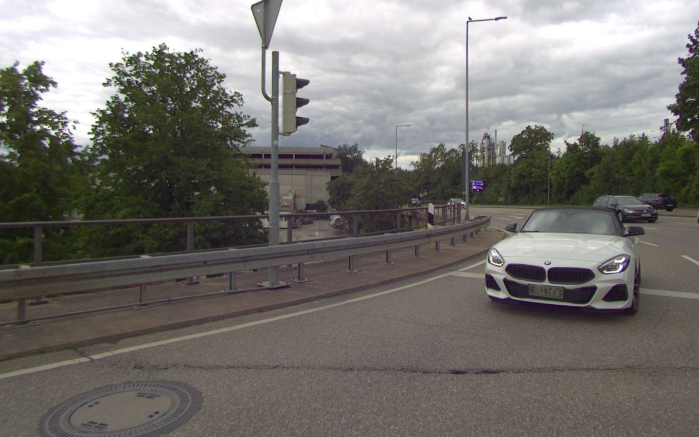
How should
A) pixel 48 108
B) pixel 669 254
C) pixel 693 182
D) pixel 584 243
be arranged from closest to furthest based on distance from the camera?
pixel 584 243, pixel 669 254, pixel 48 108, pixel 693 182

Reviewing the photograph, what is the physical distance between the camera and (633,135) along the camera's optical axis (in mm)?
55477

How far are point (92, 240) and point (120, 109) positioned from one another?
578 cm

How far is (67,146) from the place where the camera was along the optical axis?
23.5m

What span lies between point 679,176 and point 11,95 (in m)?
53.3

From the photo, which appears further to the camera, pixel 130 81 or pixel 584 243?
pixel 130 81

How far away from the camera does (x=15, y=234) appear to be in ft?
69.0

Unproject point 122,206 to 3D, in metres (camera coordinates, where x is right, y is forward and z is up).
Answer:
(-9.09, 19.20, 0.46)

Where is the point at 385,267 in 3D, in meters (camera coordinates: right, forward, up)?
(0.68, 9.36, -0.90)

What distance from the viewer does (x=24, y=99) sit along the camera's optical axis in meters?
22.1

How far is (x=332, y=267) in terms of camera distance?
9202 mm

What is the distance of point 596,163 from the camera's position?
65881 millimetres

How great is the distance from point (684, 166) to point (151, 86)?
4735 cm

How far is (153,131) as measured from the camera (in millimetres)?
19784

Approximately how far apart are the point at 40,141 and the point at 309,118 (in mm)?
19797

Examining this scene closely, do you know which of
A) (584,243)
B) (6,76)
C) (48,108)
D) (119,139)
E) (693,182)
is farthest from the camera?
(693,182)

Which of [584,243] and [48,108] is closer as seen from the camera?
[584,243]

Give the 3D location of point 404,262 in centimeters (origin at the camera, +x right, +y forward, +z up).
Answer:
(113, 1005, -87)

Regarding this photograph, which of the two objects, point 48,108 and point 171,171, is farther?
point 48,108

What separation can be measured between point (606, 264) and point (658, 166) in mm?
52376

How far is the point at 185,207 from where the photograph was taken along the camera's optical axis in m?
21.9

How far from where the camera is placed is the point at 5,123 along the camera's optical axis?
22076 millimetres

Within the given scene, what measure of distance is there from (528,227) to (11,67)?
937 inches
